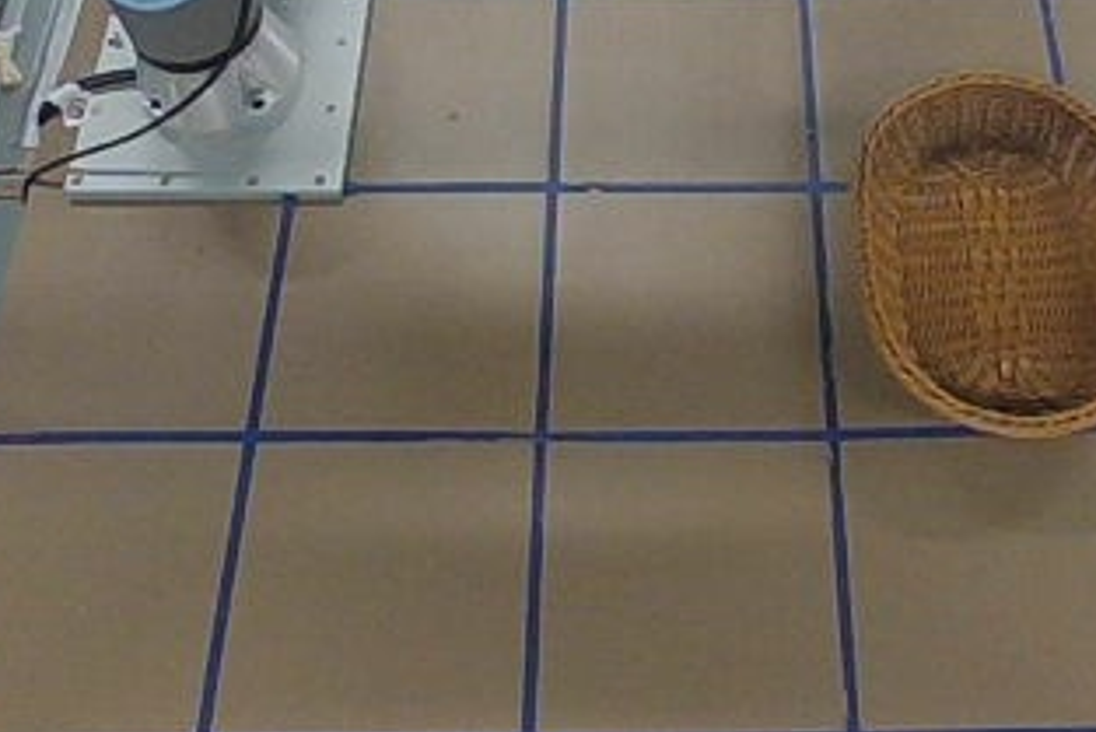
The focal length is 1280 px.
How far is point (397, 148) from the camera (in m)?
1.206
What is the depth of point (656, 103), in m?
1.226
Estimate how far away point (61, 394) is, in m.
1.084
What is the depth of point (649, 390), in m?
1.084
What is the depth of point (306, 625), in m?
0.989
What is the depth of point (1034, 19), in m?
1.271
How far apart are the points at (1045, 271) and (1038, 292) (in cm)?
2.3
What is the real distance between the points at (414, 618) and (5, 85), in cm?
170.1
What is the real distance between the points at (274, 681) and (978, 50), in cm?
84.3
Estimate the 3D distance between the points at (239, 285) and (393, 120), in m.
0.212
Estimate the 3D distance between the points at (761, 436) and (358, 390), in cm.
34.1
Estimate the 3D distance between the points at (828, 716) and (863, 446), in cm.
21.5
